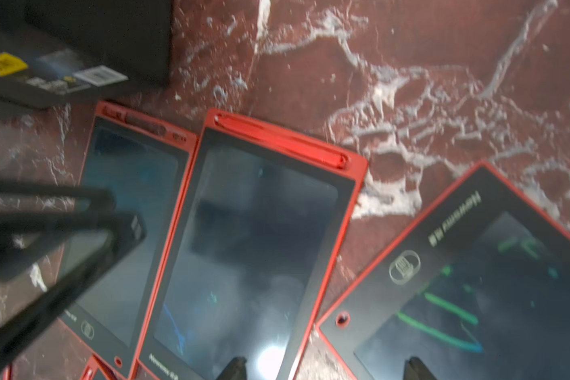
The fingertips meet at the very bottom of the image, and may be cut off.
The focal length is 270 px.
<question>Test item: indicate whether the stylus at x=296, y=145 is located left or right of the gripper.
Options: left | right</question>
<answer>left</answer>
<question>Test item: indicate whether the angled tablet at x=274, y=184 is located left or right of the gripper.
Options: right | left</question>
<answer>left</answer>
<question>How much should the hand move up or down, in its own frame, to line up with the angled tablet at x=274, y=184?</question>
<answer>Up 1.7 cm</answer>
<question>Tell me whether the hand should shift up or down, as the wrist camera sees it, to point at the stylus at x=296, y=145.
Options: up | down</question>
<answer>up</answer>
